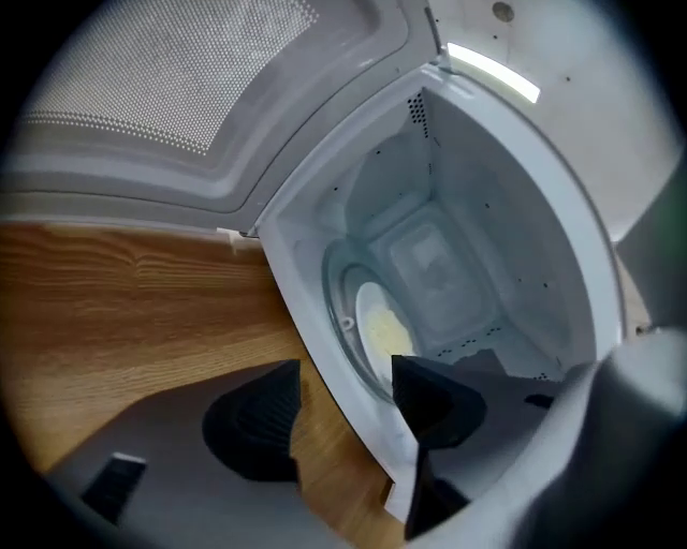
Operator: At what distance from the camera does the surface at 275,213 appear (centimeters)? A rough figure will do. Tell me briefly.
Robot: Seen from the camera, the surface at 275,213 lies at a depth of 15 centimeters.
